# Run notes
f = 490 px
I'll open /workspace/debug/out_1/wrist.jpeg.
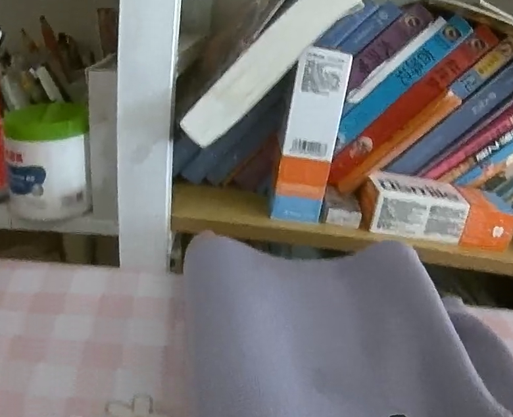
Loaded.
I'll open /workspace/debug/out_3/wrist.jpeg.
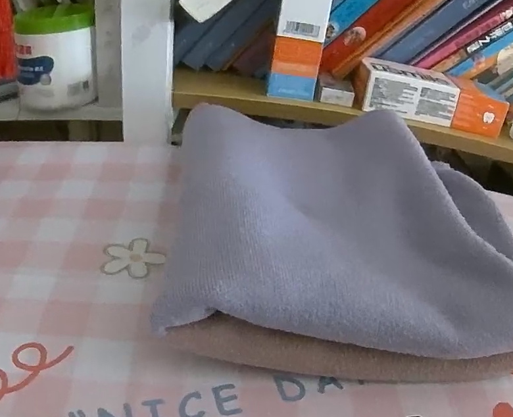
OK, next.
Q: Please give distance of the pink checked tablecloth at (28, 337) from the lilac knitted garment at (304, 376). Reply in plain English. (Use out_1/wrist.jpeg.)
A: The 3D distance between the pink checked tablecloth at (28, 337) and the lilac knitted garment at (304, 376) comes to 19.1 centimeters.
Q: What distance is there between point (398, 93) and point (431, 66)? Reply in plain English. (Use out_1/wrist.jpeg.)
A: Point (398, 93) and point (431, 66) are 4.2 centimeters apart.
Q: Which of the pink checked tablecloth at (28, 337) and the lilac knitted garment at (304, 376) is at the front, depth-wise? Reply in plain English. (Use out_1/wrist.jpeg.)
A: Comparing how far the pink checked tablecloth at (28, 337) and the lilac knitted garment at (304, 376) are from the camera, the nearer is the lilac knitted garment.
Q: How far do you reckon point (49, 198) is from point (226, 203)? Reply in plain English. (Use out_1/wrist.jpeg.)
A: Taking depth into account, point (49, 198) and point (226, 203) are 16.5 centimeters apart.
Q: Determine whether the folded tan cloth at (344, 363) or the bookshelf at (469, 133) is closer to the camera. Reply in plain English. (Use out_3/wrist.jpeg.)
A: For the folded tan cloth at (344, 363) versus the bookshelf at (469, 133), closer to the camera is the folded tan cloth.
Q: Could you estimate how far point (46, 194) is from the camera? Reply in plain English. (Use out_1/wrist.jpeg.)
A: Point (46, 194) sits 42.7 centimeters from the camera.
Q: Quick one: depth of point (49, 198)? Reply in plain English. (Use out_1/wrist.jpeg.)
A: The camera is separated from point (49, 198) by 43.0 centimeters.
